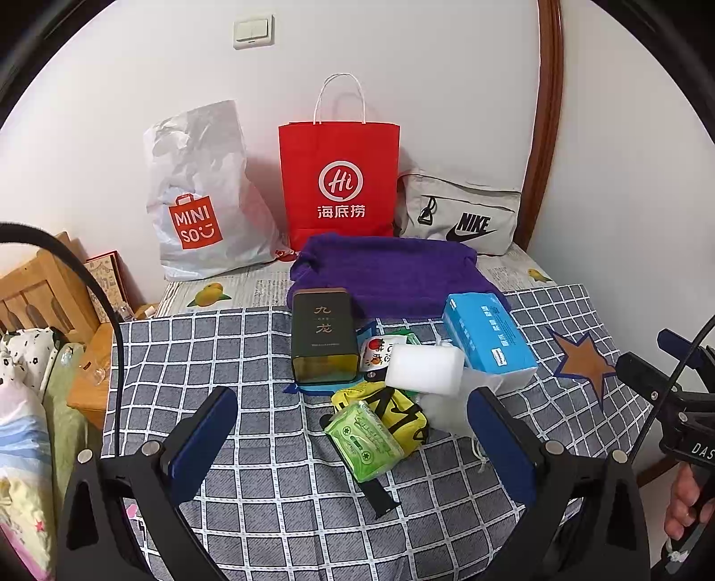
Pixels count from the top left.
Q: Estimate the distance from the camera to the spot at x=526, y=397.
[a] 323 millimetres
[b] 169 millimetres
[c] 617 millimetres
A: a
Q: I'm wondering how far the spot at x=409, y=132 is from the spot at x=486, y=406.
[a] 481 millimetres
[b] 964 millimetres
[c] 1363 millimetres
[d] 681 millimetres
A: d
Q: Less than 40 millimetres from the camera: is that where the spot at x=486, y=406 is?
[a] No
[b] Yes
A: a
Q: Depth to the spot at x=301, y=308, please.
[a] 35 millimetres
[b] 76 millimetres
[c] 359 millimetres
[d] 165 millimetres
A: c
